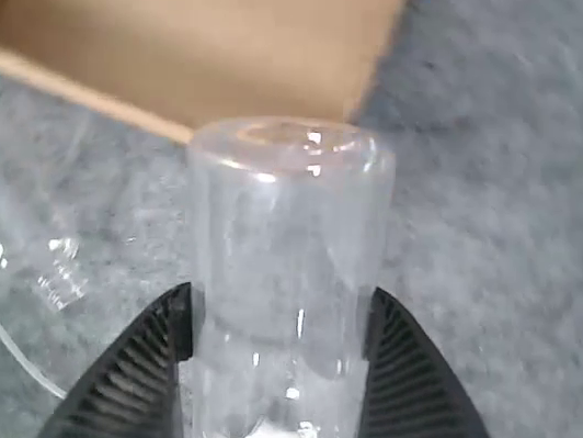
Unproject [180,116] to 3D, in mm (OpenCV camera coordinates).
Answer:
(-48, -44, 217)

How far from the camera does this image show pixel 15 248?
231 mm

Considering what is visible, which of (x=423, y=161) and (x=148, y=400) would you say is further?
(x=423, y=161)

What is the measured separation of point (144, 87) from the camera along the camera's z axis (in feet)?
0.71

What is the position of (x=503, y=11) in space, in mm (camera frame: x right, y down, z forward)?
(86, -84, 199)

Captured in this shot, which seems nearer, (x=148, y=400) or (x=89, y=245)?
(x=148, y=400)

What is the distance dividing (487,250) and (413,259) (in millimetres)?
31

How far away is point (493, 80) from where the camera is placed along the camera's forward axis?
20.2 cm

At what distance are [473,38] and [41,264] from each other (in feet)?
0.70

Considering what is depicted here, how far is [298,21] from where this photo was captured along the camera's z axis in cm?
20.8

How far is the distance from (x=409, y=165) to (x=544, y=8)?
81mm

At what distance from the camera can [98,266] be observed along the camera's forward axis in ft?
0.75

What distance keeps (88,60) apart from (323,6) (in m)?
0.10

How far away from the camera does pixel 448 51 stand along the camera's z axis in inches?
7.98

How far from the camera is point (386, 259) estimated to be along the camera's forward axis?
0.21m

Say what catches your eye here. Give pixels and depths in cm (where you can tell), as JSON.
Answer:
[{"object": "clear bottle", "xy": [285, 233]}, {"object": "cardboard box", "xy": [215, 23], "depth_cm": 21.2}]

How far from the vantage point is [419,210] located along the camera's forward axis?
21.0 centimetres
